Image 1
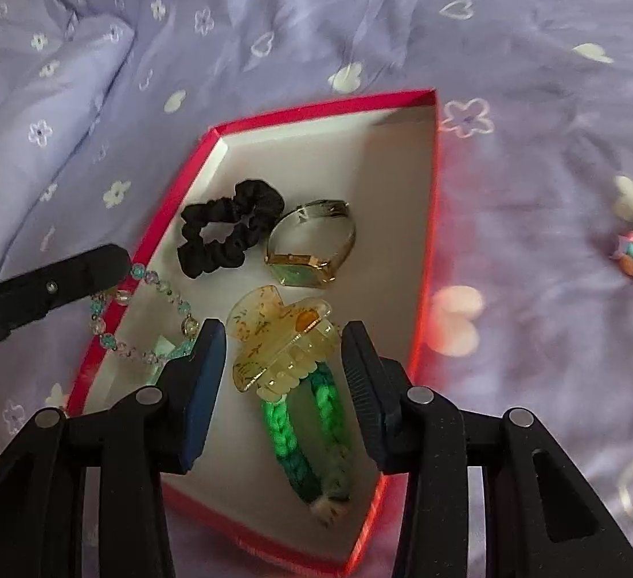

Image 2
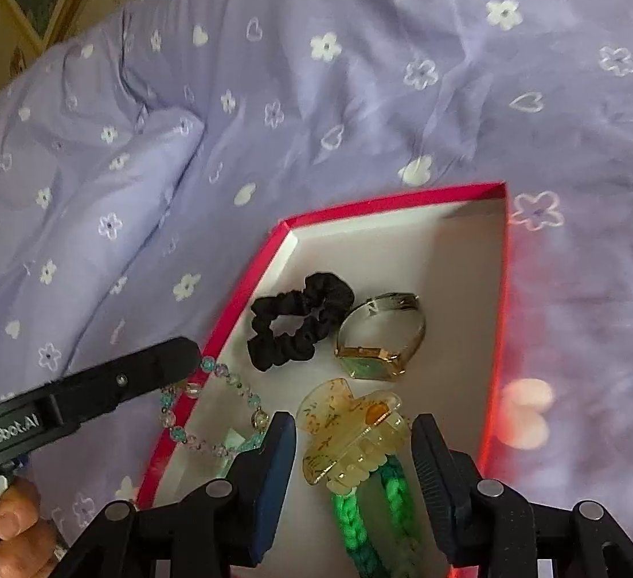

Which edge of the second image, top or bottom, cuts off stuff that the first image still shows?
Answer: Bottom.
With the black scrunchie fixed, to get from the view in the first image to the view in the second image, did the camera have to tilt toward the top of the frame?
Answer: Yes.
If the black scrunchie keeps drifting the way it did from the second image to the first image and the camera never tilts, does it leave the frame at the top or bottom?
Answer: Top.
